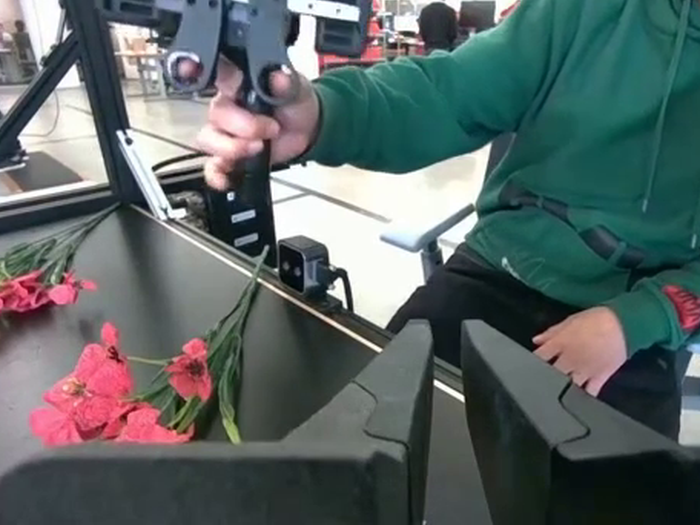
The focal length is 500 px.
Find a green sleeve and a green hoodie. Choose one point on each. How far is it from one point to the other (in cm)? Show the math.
Green sleeve: at (416, 109), depth ≈ 51.6 cm
Green hoodie: at (631, 92), depth ≈ 50.8 cm
Offset in the image plane ≈ 22.1 cm
Depth offset = 51.6 − 50.8 = 0.8 cm
Total distance = √(offset in the image plane² + depth offset²) = √(22.1² + 0.8²) = 22.1 cm
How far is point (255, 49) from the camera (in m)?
0.290
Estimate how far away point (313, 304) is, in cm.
45.8
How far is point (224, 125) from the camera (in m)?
0.319
